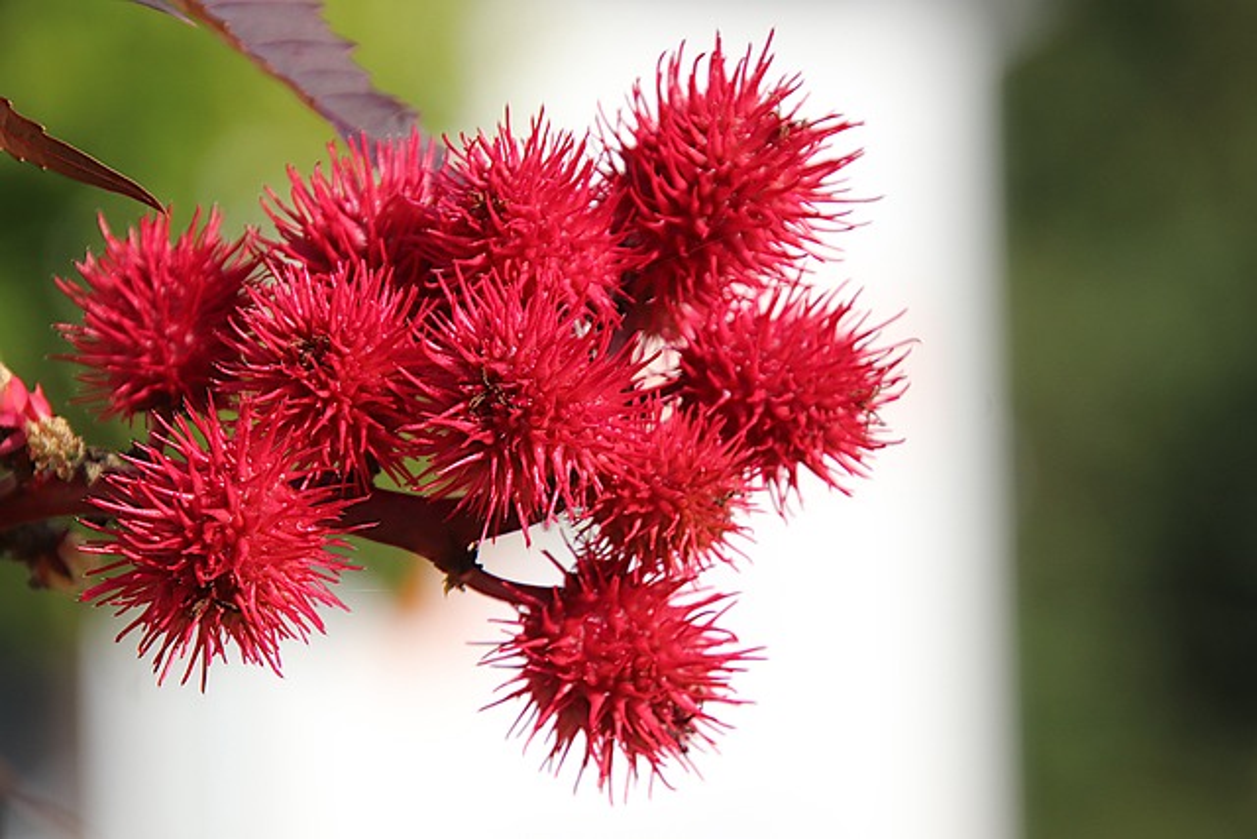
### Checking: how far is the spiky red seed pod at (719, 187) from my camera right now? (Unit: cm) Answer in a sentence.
It's 24.1 cm away.

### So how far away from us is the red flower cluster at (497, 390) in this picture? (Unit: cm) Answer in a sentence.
The depth is 22.9 cm.

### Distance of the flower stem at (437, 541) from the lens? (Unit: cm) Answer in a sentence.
It's 24.0 cm away.

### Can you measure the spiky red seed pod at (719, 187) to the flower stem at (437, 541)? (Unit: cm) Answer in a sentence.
My estimate is 4.7 cm.

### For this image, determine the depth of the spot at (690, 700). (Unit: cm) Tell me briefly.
Somewhere near 23.7 cm.

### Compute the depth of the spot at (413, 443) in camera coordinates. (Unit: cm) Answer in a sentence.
The camera is 23.1 cm from the spot at (413, 443).

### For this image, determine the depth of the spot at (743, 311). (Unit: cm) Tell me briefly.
25.1 cm, roughly.

